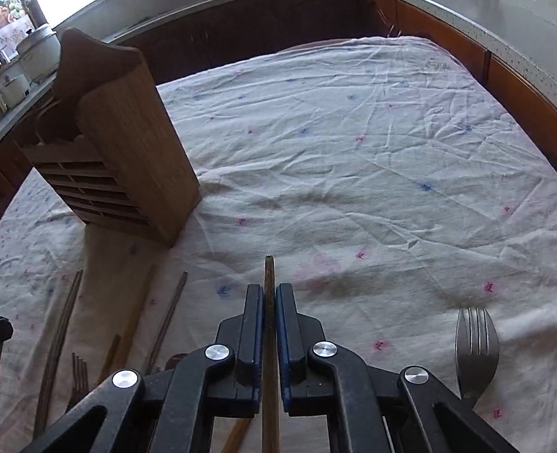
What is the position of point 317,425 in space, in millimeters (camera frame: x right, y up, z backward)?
(22, -108, -136)

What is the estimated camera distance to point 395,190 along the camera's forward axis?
22.2cm

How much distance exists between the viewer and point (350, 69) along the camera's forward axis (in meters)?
0.36

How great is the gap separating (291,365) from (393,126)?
0.864ft

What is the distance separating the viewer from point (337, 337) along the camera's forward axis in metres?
0.17

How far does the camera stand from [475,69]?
15.06 inches

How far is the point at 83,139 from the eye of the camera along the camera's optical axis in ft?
0.50

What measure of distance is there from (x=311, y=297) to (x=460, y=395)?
112mm

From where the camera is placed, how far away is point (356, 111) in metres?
0.30

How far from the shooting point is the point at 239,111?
349mm

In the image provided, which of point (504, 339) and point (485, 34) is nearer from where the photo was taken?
point (504, 339)

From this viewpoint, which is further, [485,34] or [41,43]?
[41,43]

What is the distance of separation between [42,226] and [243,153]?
0.946 feet

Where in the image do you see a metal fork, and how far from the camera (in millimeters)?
[476,348], 132 millimeters

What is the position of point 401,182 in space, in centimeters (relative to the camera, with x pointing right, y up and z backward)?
(9.9, 3.4, -22.4)

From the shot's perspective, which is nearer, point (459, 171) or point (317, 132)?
point (459, 171)

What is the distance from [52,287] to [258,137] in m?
0.27

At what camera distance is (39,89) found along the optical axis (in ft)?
3.16
